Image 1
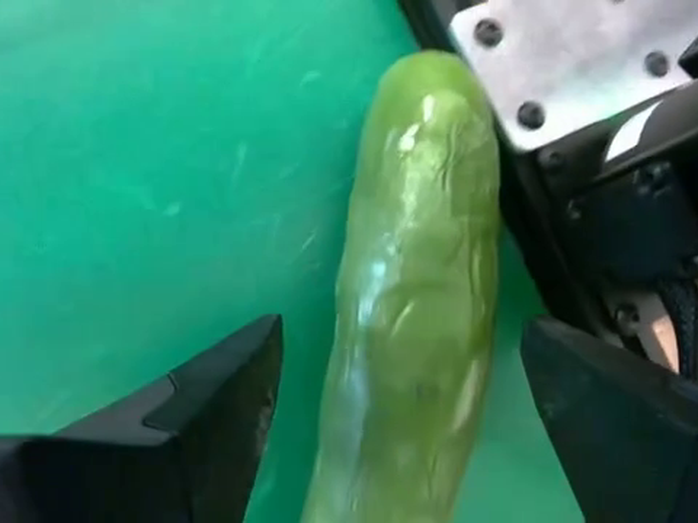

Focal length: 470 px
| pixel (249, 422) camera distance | 83 millimeters |
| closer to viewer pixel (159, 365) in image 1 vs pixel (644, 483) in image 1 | pixel (644, 483) in image 1 |
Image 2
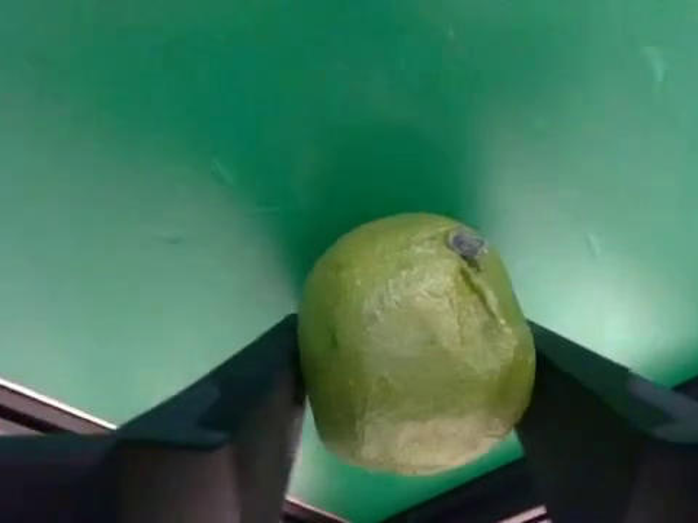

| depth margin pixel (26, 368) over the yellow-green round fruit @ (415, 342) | 61 millimeters |
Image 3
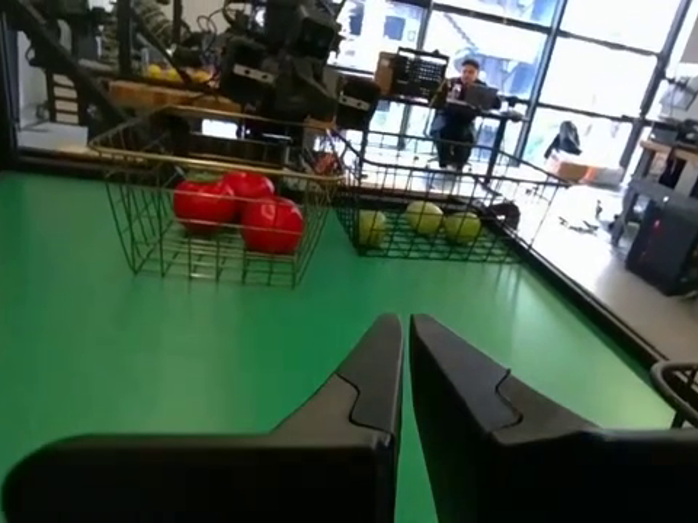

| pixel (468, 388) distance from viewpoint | 69 millimeters |
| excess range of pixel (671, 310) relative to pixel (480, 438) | 2769 millimeters |
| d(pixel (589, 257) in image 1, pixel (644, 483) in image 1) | 78 millimeters |
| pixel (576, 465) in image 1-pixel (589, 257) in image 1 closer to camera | pixel (576, 465) in image 1 |
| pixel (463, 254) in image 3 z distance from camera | 672 millimeters |
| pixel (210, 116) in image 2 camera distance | 95 millimeters |
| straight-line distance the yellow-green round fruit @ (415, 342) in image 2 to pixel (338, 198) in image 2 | 44 millimeters |
